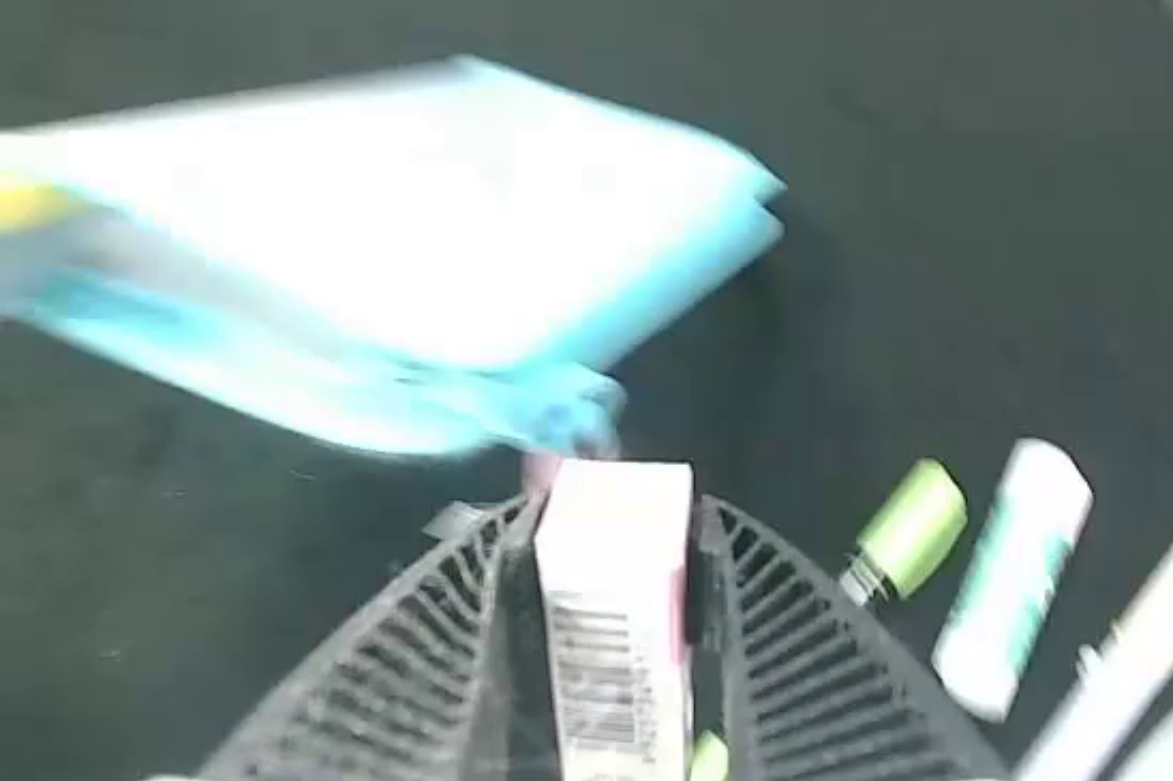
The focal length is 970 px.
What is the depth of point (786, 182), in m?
0.370
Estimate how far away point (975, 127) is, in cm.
38.7
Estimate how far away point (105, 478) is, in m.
0.307
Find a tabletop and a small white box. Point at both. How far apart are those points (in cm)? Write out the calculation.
Tabletop: pixel (322, 28), depth ≈ 37.9 cm
Small white box: pixel (617, 657), depth ≈ 12.4 cm
Difference across the image ≈ 21.0 cm
Depth difference = 37.9 − 12.4 = 25.5 cm
Total distance = √(difference across the image² + depth difference²) = √(21.0² + 25.5²) = 33.0 cm
